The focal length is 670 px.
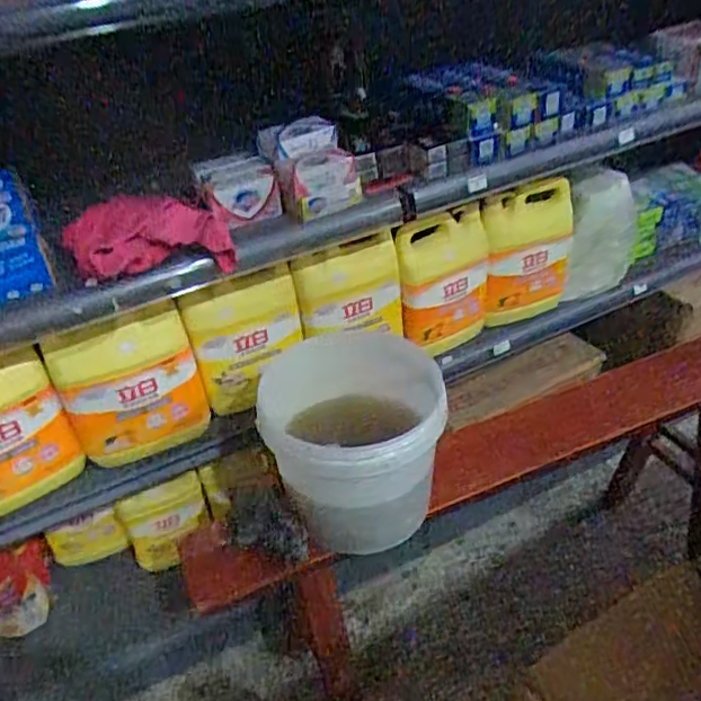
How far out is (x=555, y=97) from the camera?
1.012 metres

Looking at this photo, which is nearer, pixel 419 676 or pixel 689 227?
pixel 419 676

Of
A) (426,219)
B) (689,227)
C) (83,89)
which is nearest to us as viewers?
(83,89)

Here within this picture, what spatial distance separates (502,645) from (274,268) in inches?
33.69

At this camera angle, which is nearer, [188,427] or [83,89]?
[83,89]

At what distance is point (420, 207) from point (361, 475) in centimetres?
47.9

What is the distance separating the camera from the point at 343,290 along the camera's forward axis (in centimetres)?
112.4

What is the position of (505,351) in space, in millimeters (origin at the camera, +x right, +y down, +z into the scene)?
(304, 1, 1321)

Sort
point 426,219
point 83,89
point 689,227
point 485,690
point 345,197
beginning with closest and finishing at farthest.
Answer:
1. point 83,89
2. point 345,197
3. point 426,219
4. point 485,690
5. point 689,227

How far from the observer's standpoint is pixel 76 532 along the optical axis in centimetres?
128.8

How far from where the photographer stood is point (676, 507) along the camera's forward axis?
137.9cm

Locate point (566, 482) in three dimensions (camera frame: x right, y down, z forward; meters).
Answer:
(0.506, 0.311, 1.578)

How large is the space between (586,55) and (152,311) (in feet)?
2.455

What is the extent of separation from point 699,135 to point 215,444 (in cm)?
116.4

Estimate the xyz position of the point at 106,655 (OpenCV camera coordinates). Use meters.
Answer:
(-0.488, 0.610, 1.347)

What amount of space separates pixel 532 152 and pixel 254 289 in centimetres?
49.3

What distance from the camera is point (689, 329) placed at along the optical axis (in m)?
1.456

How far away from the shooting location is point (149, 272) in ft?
3.000

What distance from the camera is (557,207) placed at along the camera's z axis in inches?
48.03

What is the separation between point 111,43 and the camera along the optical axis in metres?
0.742

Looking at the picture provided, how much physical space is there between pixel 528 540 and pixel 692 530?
339 millimetres

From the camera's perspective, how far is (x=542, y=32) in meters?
0.922

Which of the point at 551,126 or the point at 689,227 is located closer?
the point at 551,126
